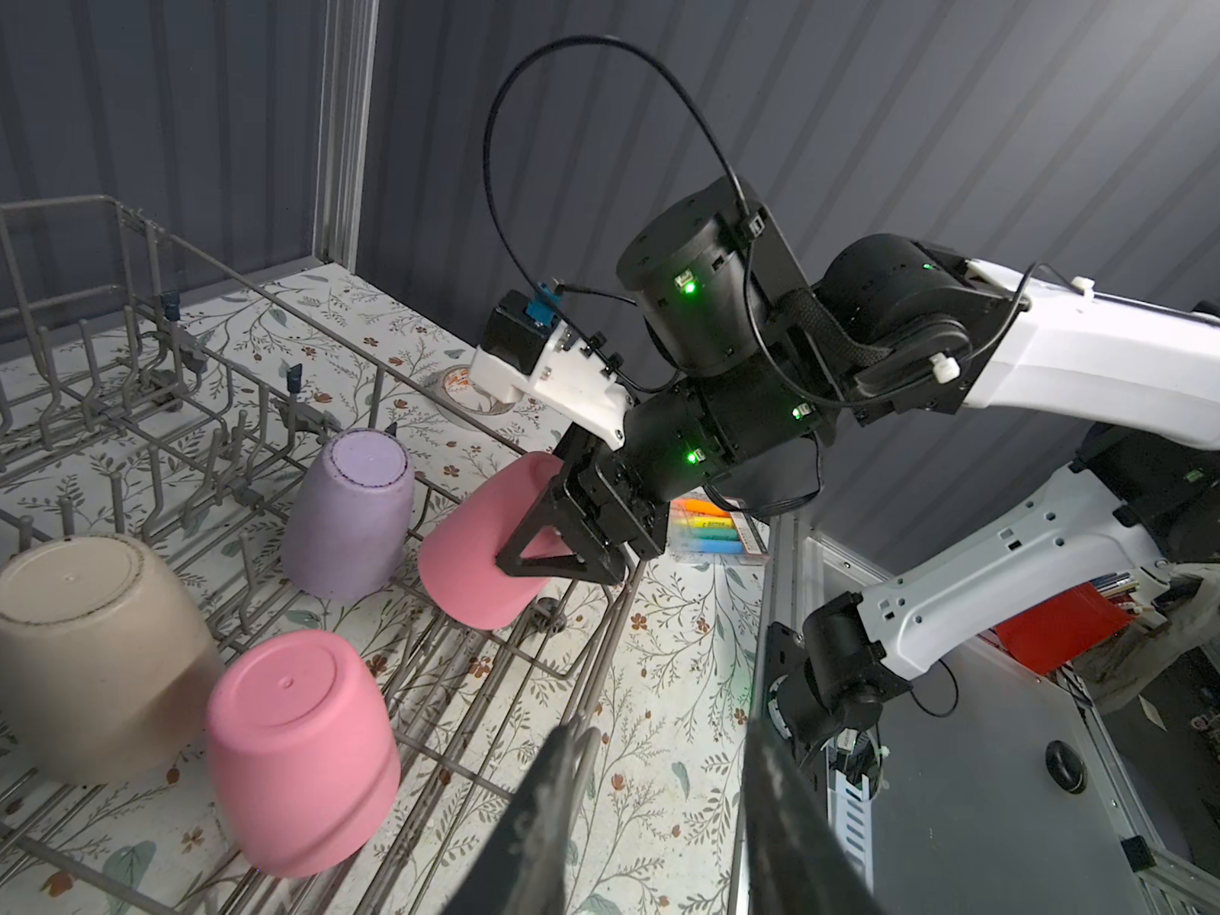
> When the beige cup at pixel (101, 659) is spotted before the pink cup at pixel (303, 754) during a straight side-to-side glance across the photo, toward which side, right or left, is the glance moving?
right
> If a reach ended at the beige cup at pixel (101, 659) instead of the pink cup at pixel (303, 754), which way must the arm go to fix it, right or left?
right
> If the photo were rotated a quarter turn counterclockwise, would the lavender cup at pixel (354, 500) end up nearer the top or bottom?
bottom
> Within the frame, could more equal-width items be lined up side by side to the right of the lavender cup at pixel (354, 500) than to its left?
yes
